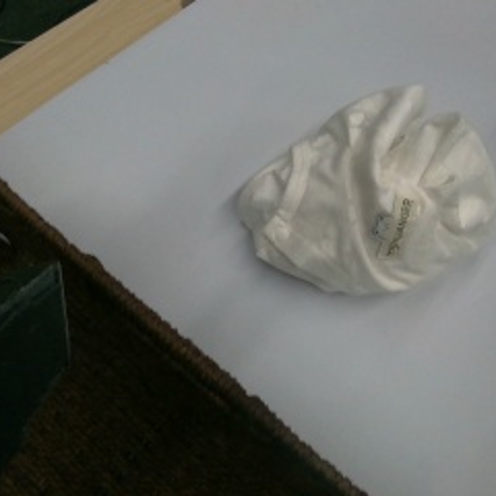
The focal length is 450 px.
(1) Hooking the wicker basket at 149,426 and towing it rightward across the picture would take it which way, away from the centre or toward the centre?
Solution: toward the centre
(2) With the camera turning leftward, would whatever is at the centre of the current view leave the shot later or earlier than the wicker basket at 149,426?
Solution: earlier
